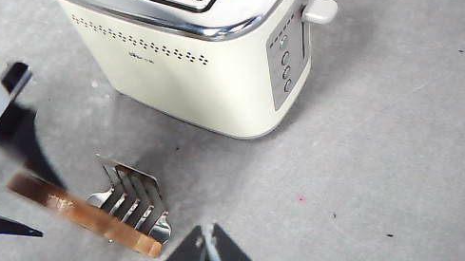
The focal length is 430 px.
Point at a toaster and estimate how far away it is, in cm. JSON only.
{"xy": [192, 17], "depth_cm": 35.2}
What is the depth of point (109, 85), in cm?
58.0
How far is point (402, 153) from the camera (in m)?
0.45
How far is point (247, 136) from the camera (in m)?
0.47
